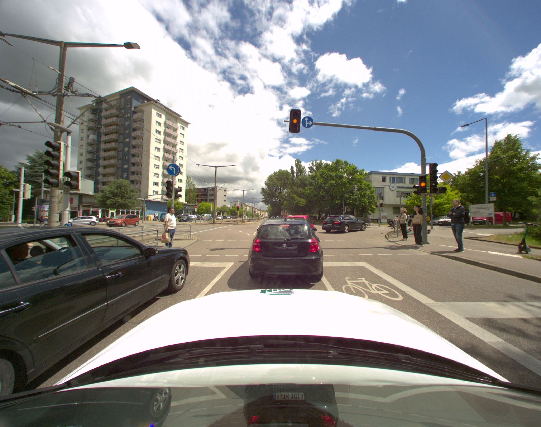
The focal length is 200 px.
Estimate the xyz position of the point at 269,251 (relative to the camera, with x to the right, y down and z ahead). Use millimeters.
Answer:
(-107, 833, 4295)

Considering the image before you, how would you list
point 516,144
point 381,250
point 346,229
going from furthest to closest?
point 516,144
point 346,229
point 381,250

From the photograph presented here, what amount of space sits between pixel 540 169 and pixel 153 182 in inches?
3007

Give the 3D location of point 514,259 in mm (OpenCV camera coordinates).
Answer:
(7491, 1441, 6309)

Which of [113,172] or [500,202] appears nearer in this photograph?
[500,202]

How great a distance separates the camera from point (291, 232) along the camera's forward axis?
555 cm

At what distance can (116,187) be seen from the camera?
42.5 m

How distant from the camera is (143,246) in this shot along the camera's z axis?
324 centimetres

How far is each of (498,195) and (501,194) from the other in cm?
19

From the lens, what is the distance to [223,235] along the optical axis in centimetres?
1451

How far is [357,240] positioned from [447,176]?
490 centimetres

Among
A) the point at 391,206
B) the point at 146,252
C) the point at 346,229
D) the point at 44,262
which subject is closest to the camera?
the point at 44,262

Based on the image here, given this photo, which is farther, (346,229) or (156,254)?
(346,229)

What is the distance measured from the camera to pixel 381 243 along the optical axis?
9.85 meters

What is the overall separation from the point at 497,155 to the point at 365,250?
2114 centimetres

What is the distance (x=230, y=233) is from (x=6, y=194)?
4980 centimetres

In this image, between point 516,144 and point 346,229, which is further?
point 516,144

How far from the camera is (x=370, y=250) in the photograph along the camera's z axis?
26.7 ft

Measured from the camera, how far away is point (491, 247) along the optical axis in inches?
355

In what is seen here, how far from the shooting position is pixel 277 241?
4.22m

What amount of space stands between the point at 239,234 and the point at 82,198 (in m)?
49.7

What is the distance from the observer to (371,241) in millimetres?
10695

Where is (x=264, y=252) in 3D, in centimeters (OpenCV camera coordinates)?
(-19, 83, 421)
